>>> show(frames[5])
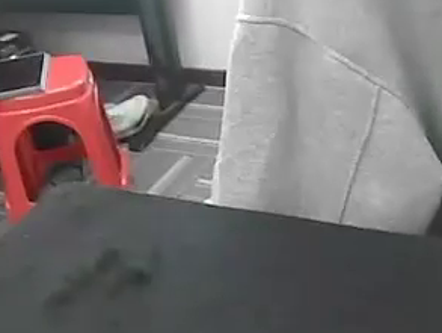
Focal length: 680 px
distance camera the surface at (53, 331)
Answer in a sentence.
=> The camera is separated from the surface at (53, 331) by 443 mm.
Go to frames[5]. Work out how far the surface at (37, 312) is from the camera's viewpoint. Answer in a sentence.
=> The surface at (37, 312) sits 456 mm from the camera.
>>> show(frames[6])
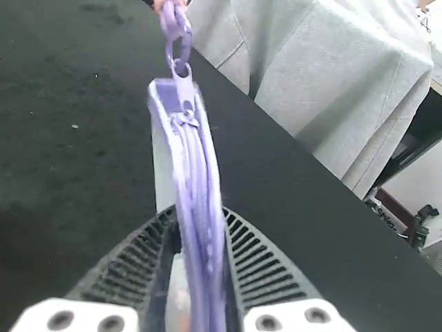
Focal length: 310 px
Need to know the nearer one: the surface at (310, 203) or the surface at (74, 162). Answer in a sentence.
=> When the surface at (310, 203) and the surface at (74, 162) are compared by distance to the camera, the closer is the surface at (74, 162).
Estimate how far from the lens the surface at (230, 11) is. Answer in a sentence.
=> The camera sees the surface at (230, 11) at a depth of 609 mm.
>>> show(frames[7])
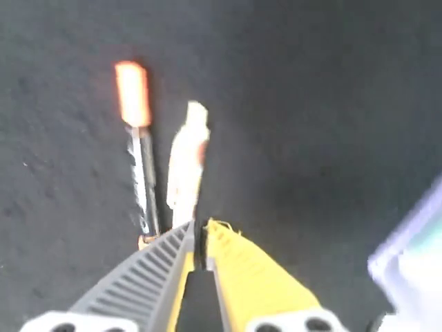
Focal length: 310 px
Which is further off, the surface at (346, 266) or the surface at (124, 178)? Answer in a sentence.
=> Of the surface at (346, 266) and the surface at (124, 178), the one with the larger depth is the surface at (346, 266).
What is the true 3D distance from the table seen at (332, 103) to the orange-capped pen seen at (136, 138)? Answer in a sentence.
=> The table seen at (332, 103) and the orange-capped pen seen at (136, 138) sit about 95 mm from each other.
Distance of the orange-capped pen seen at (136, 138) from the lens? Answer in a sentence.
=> The camera is separated from the orange-capped pen seen at (136, 138) by 154 mm.
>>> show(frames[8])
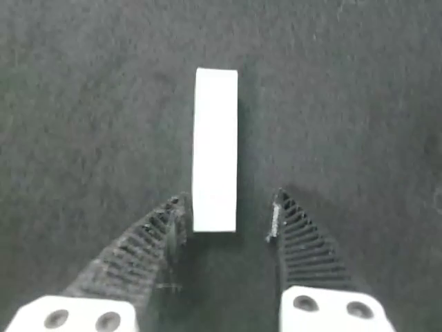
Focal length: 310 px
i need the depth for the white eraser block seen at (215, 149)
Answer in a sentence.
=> In camera coordinates, the white eraser block seen at (215, 149) has a depth of 122 mm.
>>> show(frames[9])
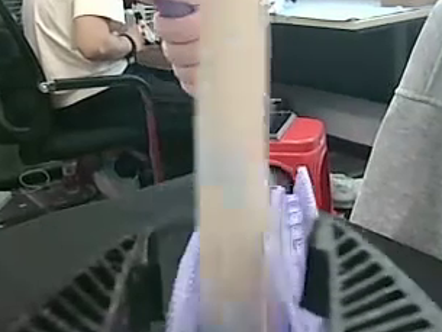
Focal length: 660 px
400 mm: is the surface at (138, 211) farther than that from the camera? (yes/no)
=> Yes.
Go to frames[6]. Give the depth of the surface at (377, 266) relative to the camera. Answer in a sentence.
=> From where the picture was taken, the surface at (377, 266) is about 451 mm away.
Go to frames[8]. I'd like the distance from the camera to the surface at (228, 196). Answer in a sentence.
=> The camera depth at the surface at (228, 196) is 120 mm.
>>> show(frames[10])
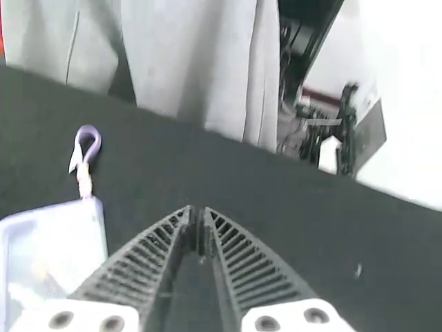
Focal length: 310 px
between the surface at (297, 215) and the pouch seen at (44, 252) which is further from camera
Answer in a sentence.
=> From the camera's viewpoint, the farther of the surface at (297, 215) and the pouch seen at (44, 252) is the surface at (297, 215).
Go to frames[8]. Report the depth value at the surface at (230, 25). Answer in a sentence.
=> The distance between the camera and the surface at (230, 25) comes out to 151 mm.
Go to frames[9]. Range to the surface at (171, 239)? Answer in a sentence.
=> Relative to the camera, the surface at (171, 239) sits at a depth of 585 mm.
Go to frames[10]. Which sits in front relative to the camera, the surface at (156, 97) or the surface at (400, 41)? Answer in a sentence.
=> Comparing the surface at (156, 97) with the surface at (400, 41), the nearer to the camera is the surface at (156, 97).
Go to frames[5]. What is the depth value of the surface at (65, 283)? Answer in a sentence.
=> The surface at (65, 283) is at a depth of 470 mm.
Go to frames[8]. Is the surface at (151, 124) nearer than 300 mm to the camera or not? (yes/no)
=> Yes.
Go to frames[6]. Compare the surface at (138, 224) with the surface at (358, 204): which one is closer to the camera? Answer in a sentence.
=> From the camera's viewpoint, the closer of the surface at (138, 224) and the surface at (358, 204) is the surface at (138, 224).
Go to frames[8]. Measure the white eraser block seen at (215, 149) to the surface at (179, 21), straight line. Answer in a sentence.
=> A string stretched from the white eraser block seen at (215, 149) to the surface at (179, 21) would measure 71 mm.
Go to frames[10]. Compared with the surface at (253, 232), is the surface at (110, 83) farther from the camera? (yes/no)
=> Yes.
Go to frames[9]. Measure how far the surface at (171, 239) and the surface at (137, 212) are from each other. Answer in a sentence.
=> A straight line from the surface at (171, 239) to the surface at (137, 212) would be 71 mm long.
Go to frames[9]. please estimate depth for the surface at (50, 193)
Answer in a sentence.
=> The range from the camera to the surface at (50, 193) is 2212 mm.
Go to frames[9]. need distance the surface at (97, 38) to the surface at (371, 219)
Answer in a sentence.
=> The surface at (97, 38) and the surface at (371, 219) are 1230 mm apart.
